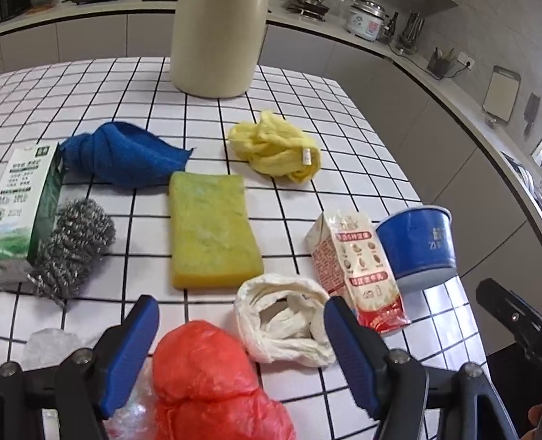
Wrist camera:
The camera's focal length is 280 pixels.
From where the camera is, is the spot at pixel (431, 280) the more distant one compared to the spot at pixel (413, 152)?
A. No
B. Yes
A

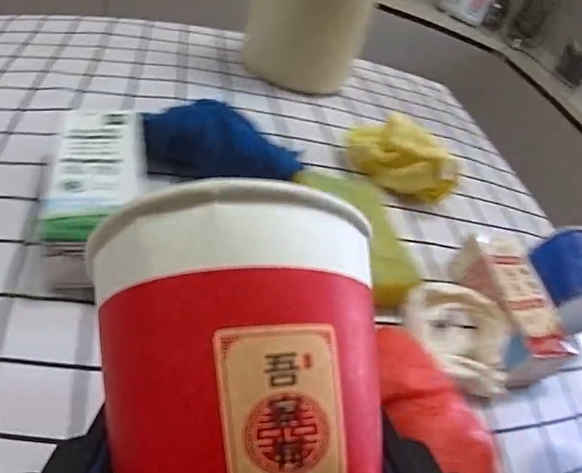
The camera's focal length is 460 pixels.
From where the camera is, is the spot at pixel (446, 271) the more distant one compared to the spot at pixel (35, 50)?
A. No
B. Yes
A

